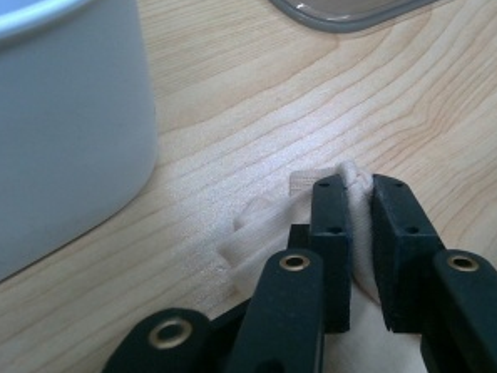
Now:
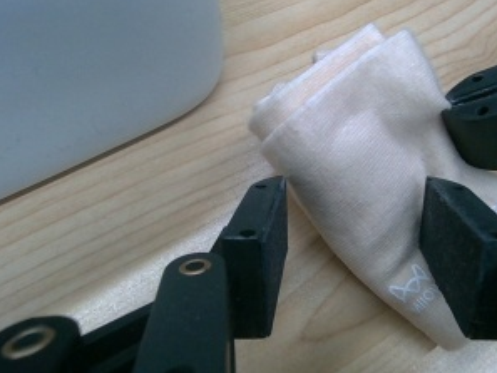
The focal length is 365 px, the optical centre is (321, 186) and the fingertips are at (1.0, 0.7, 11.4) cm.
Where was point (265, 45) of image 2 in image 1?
[204, 119]
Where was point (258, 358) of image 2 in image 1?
out of view
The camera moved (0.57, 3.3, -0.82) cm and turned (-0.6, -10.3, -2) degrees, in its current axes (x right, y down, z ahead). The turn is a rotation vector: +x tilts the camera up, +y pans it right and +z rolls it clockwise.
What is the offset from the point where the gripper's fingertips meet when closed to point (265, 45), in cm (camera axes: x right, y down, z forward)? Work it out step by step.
Same point in image 1: (204, 119)
Lens distortion: small
Without the rotation = (204, 119) rotated by (0.6, 10.3, 2) degrees = (275, 115)
Shift in y = 115 - 45 = 70 px
Pixels from centre = 115 - 186 = -71 px
Depth = (focal length · move down - pixels from centre · move ahead) / shift = (365 · 3.3 - (-71) · (-0.82)) / 70 = (1204.5 - 58.22) / 70 = 1146.28 / 70 = 16.4 cm
Right of the camera = (x - centre x) · depth / focal length = (265 - 321) · 16.4 / 365 = -2.5 cm
Down from the camera = (y - centre y) · depth / focal length = (45 - 186) · 16.4 / 365 = -6.3 cm
From the fingertips = (right, down, depth) - fingertips = (-2.5, -6.3, 16.4) - (1.0, 0.7, 11.4) = (-3.5, -7.0, 5.0) cm
Between the fingers? no
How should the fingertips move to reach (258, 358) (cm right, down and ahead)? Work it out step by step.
Same point in image 1: out of view, so can't triangulate
Depth ≈ 10.2 cm
Right of the camera = (x - centre x) · depth / focal length = (258 - 321) · 10.2 / 365 = -1.8 cm
Down from the camera = (y - centre y) · depth / focal length = (358 - 186) · 10.2 / 365 = 4.8 cm
From the fingertips = (right, down, depth) - fingertips = (-1.8, 4.8, 10.2) - (1.0, 0.7, 11.4) = (-2.8, 4.1, -1.2) cm
Between the fingers? no
